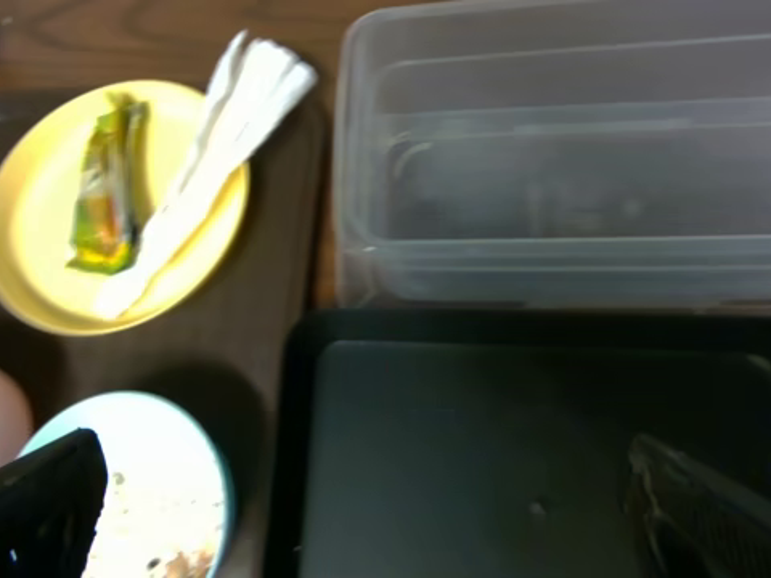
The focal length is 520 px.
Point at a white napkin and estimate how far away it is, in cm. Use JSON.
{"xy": [261, 81], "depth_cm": 32.1}
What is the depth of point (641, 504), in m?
0.088
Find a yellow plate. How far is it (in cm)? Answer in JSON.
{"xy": [47, 291], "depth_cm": 34.1}
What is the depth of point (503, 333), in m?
0.282
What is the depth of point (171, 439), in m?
0.287
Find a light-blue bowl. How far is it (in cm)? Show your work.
Pixel: (161, 451)
Edge pixels: (67, 408), (232, 517)
Span in the image = √((232 - 67)² + (517 - 408)²) = 198 px
Physical span ≈ 10.3 cm
Distance = focal length × physical span / span in the image = 520 × 10.3 / 198 = 27.1 cm
